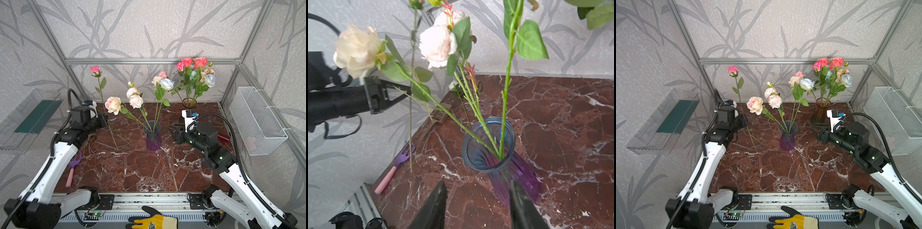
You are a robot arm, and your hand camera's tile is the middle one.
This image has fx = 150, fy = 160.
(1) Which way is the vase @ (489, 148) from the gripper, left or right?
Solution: right
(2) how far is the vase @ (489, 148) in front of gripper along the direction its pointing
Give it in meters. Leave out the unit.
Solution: 0.172
